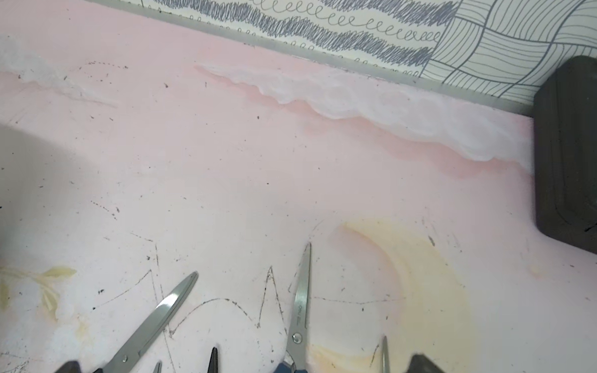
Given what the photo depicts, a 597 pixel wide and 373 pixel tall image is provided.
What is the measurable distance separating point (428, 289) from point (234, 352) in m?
0.18

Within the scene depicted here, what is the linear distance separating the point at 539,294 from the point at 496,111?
20.4 centimetres

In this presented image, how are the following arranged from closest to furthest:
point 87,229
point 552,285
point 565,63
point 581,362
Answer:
point 87,229
point 581,362
point 552,285
point 565,63

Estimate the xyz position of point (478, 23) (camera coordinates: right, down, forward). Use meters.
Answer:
(0.193, -0.168, 0.412)

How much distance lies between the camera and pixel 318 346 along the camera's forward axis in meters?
0.28

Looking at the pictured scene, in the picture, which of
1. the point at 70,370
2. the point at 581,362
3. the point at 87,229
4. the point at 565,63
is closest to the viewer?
the point at 70,370

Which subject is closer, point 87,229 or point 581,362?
point 87,229

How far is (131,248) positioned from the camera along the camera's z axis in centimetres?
29.1

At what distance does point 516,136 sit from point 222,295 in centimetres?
36.7

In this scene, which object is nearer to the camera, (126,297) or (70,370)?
(70,370)

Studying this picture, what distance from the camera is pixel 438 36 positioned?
43.2 cm

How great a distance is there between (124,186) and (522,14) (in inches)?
17.61

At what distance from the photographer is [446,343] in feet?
0.99

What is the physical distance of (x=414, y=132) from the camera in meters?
0.41

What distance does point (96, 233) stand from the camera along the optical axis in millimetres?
292

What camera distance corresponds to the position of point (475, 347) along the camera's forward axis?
30.4 centimetres

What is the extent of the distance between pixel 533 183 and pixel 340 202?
205mm

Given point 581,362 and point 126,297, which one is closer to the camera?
point 126,297

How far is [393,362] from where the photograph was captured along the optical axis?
286 millimetres

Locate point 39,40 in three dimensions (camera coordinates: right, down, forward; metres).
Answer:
(-0.348, -0.183, 0.398)

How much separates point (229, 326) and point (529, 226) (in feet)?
0.99

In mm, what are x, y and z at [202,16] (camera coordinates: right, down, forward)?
(-141, -230, 471)

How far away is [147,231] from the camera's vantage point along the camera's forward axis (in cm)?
30.1
